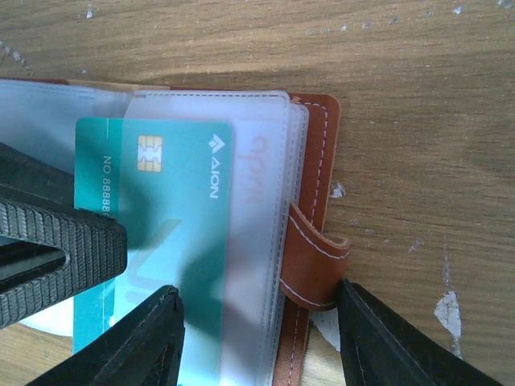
Suppose the image is cut down the middle and the two halves trade places. Would the teal credit card at (156, 176) then sit in the left-hand half?
no

For a person standing where the camera is and facing the same way, which hand, left or right, is farther from the teal credit card at (156, 176)?
right

